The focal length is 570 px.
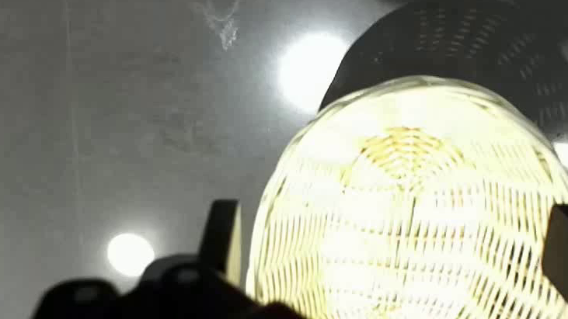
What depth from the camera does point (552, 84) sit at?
1.139 ft

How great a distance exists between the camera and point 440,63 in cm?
35.7

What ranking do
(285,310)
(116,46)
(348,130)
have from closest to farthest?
(285,310)
(348,130)
(116,46)

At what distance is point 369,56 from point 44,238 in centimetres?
30.1

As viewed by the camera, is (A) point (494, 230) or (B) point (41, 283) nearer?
(A) point (494, 230)

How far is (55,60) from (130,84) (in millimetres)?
57

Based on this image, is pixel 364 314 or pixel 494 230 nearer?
pixel 494 230

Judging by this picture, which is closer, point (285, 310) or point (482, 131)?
point (285, 310)

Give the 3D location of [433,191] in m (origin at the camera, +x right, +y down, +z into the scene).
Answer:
(0.091, 0.019, 0.345)

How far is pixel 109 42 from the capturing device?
39.6 cm

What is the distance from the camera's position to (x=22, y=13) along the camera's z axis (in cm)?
40.0

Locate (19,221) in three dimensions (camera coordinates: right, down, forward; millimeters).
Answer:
(-215, 51, 467)

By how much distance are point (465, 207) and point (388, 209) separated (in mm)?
45

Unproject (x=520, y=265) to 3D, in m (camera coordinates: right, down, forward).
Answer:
(0.132, 0.059, 0.317)

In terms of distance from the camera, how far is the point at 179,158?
0.42 meters

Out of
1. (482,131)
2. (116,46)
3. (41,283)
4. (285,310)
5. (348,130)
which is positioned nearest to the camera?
(285,310)

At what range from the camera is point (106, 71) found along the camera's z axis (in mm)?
404

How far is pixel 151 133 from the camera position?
416 millimetres

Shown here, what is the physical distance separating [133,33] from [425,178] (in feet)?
0.71

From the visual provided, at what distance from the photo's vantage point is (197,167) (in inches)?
16.45

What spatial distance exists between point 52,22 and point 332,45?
0.20 m

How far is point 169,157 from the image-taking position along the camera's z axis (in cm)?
42.0
